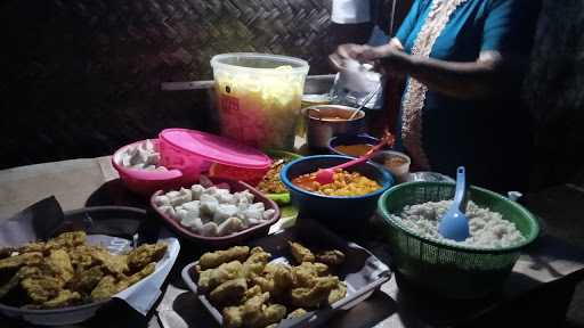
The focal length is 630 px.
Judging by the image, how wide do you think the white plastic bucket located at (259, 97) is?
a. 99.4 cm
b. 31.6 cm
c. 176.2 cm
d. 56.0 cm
b
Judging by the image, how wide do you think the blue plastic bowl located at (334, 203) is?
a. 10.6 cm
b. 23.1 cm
b
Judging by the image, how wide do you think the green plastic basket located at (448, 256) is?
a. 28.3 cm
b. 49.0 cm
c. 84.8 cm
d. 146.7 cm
a
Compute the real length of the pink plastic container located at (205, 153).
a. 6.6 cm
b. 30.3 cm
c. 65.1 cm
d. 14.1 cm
b
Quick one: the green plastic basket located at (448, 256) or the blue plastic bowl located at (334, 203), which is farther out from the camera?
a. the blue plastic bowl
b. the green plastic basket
a
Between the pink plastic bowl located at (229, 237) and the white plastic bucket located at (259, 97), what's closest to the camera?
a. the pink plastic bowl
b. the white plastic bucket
a
